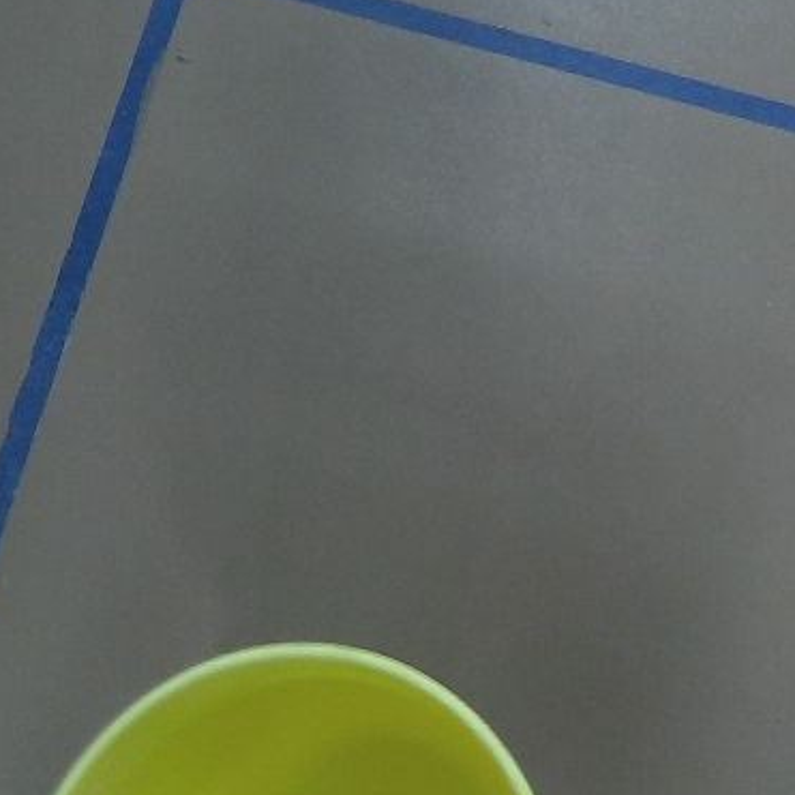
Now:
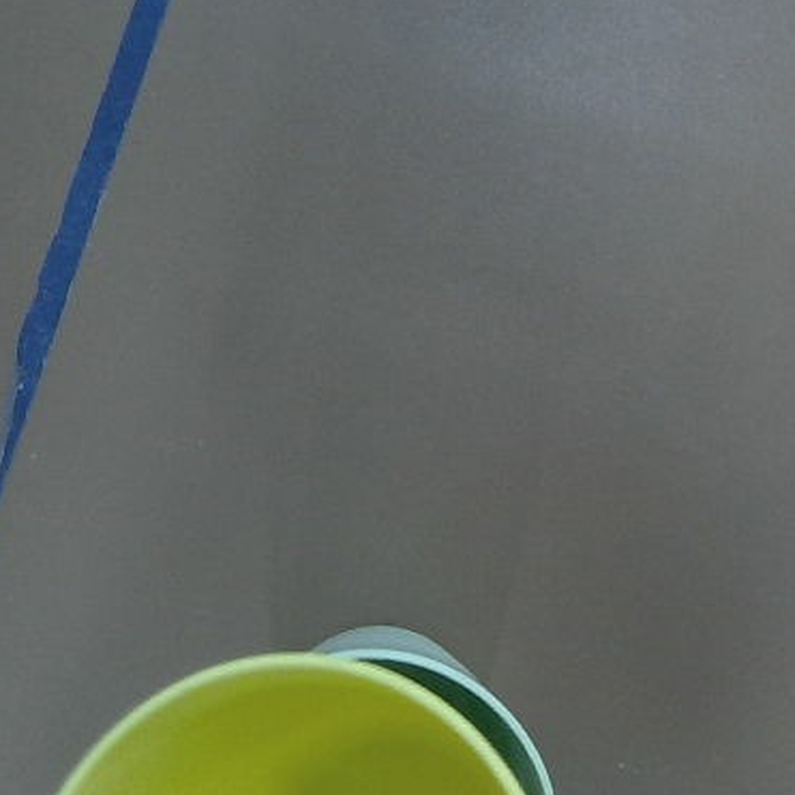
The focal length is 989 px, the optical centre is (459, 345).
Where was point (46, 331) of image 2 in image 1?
[15, 465]
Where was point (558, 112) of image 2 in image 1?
[475, 253]
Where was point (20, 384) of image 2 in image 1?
out of view
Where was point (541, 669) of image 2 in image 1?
hidden
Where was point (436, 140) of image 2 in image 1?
[366, 281]
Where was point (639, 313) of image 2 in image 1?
[553, 429]
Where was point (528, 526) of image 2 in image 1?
[459, 628]
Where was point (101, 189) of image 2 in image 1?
[66, 335]
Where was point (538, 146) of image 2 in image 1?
[458, 283]
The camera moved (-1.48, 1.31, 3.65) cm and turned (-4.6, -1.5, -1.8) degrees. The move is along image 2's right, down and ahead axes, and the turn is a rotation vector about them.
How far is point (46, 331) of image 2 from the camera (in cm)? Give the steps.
In image 1: (15, 465)
Lens distortion: small
With the camera's turn undone = (15, 465) rotated by (4.6, 1.5, 1.8) degrees = (46, 371)
Shift in y = 371 − 331 = 40 px
Pixels from centre = 371 − 345 = 26 px
Depth = (focal length × move down − pixels from centre × move ahead) / shift = (989 × 1.31 − 26 × 3.65) / 40 = (1295.59 − 94.9) / 40 = 1200.69 / 40 = 30.0 cm
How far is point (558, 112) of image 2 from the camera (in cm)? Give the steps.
In image 1: (475, 253)
Lens distortion: small
With the camera's turn undone = (475, 253) rotated by (4.6, 1.5, 1.8) degrees = (505, 173)
Shift in y = 173 − 112 = 61 px
Pixels from centre = 173 − 345 = -172 px
Depth = (focal length × move down − pixels from centre × move ahead) / shift = (989 × 1.31 − (-172) × 3.65) / 61 = (1295.59 − (-627.8)) / 61 = 1923.39 / 61 = 31.5 cm
